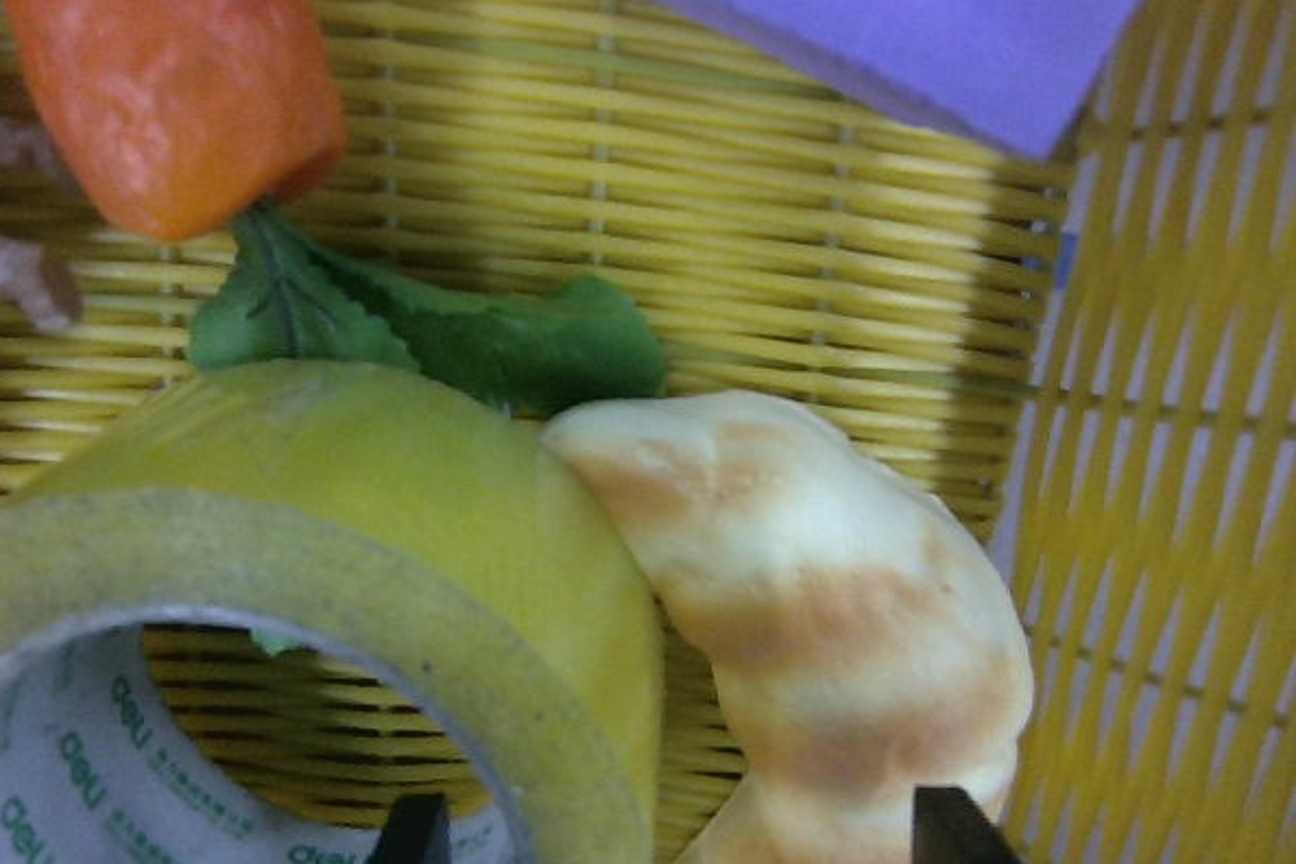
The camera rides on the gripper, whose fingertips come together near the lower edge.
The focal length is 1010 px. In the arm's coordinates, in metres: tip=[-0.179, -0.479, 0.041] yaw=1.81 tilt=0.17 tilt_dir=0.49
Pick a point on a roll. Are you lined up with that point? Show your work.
Roll: at (352, 511)
Spot straight below the gripper: (654, 710)
Offset right in the image ≈ -0.039 m
Offset up in the image ≈ 0.064 m
Image right, in the arm's axes = (cos(yaw), sin(yaw)) = (cos(1.81), sin(1.81)) = (-0.237, 0.972)
Image up, in the arm's axes = (-sin(yaw), cos(yaw)) = (-0.972, -0.237)
Move = offset right × image right + offset up × image up = -0.039 × (-0.237, 0.972) + 0.064 × (-0.972, -0.237) = (-0.053, -0.053) m
Goal = tip + move = (-0.179, -0.479) + (-0.053, -0.053) = (-0.232, -0.532) m
Distance to move = √((-0.053)² + (-0.053)²) = 0.075 m
Lined up (within 0.02 m)? 0.075 ≥ 0.02, so no
